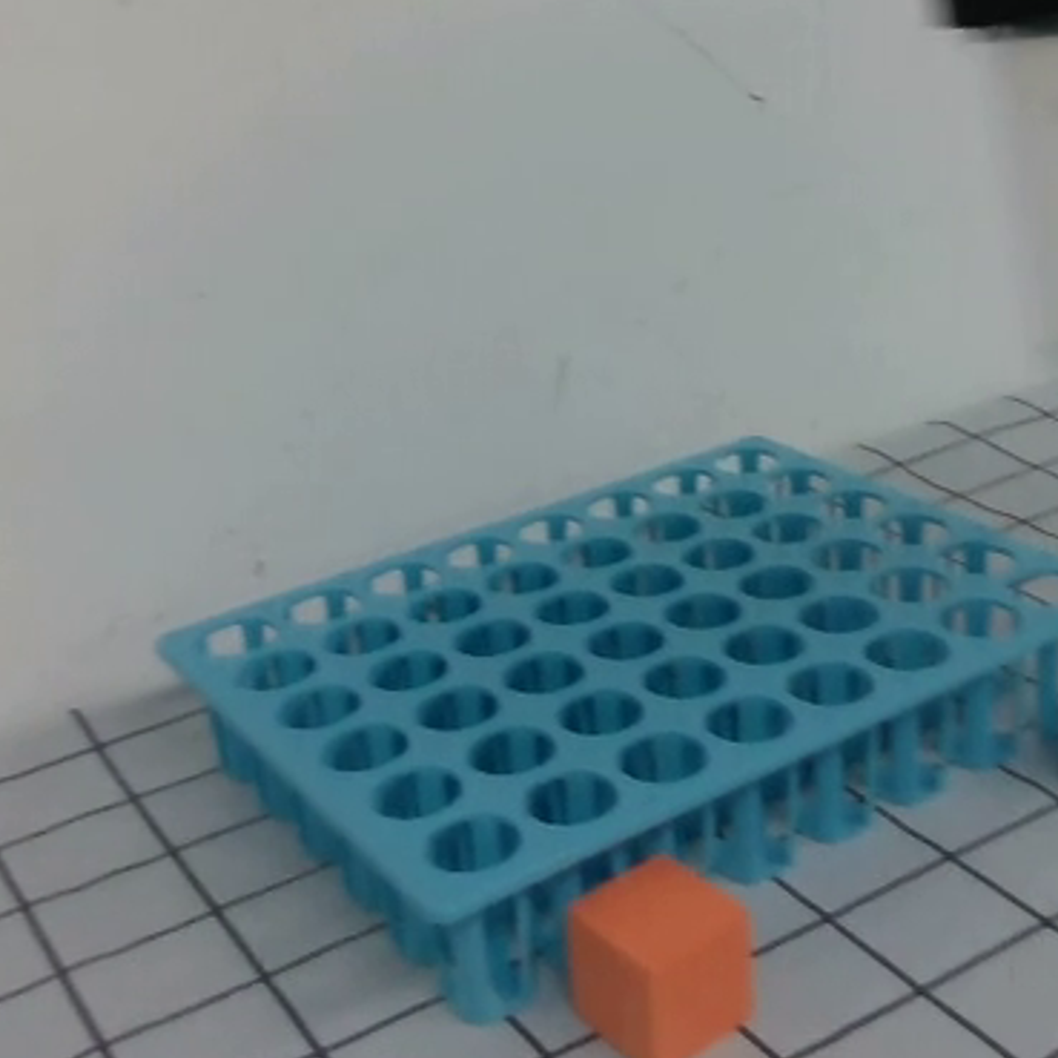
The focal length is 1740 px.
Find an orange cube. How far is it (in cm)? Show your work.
Position in the image: (658, 941)
Endpoints: (578, 1011), (747, 914)
Apparent size = √((747 - 578)² + (1011 - 914)²) = 195 px
Physical size ≈ 5.3 cm
Depth = focal length × physical size / apparent size = 1740 × 5.3 / 195 = 47.3 cm
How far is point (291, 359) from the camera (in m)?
0.675
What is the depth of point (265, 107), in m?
0.640
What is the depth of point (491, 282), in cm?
71.5
